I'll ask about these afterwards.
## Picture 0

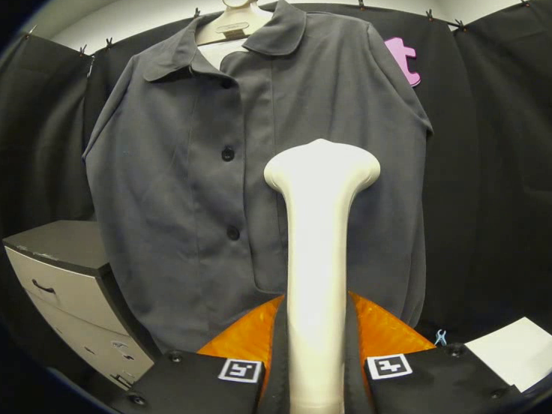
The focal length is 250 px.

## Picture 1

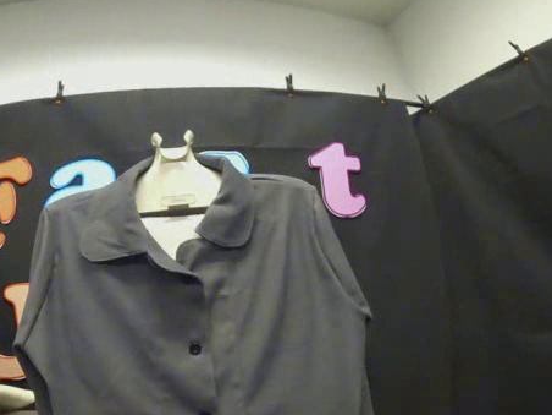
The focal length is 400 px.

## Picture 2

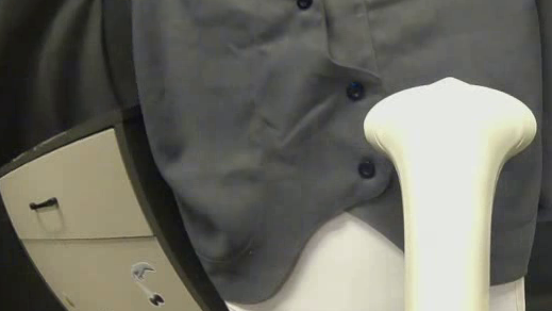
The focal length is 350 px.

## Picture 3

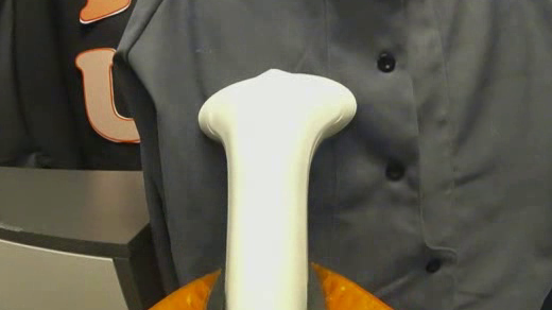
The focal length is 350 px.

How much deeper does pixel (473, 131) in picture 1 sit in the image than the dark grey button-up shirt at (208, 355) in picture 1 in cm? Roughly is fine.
Roughly 87cm.
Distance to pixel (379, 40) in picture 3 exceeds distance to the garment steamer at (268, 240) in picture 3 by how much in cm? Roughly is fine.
Roughly 13cm.
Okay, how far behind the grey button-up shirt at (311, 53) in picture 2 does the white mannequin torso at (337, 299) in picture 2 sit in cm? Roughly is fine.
Roughly 4cm.
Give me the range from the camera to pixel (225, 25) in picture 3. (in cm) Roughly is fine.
Roughly 27cm.
